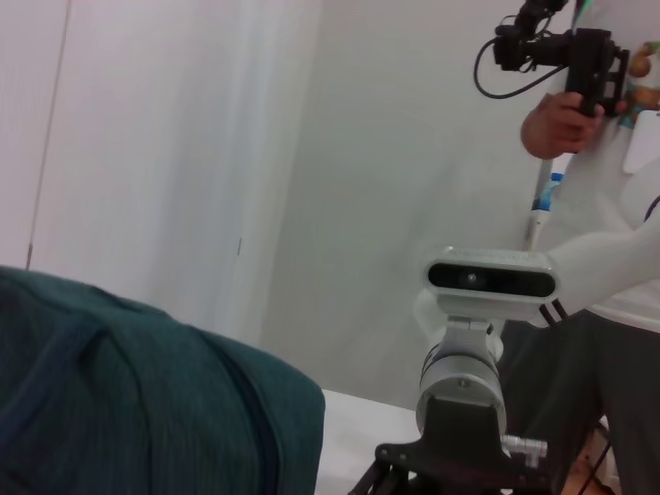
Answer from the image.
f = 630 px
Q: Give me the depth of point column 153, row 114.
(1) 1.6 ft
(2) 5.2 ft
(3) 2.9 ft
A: 3
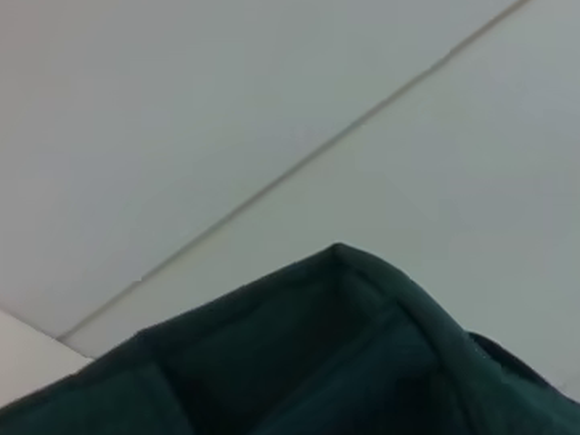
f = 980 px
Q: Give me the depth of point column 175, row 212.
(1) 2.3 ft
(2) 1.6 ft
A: 2
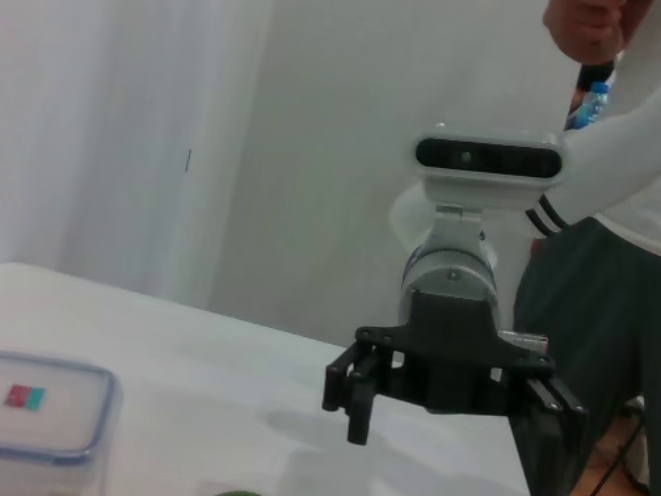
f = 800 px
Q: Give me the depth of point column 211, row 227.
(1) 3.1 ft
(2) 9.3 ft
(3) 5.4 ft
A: 3
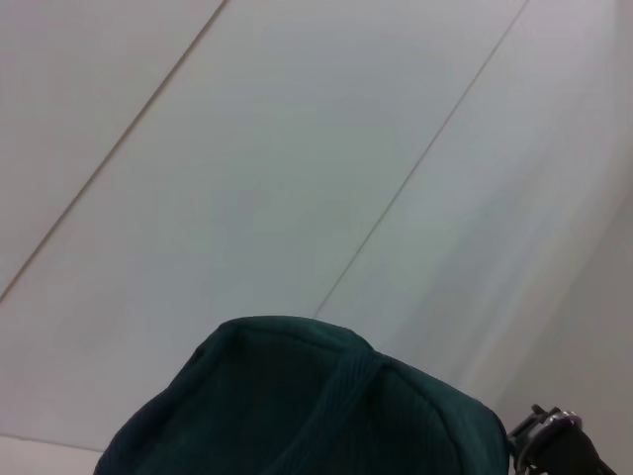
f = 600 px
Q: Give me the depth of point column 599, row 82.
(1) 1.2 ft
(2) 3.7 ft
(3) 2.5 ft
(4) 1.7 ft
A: 2
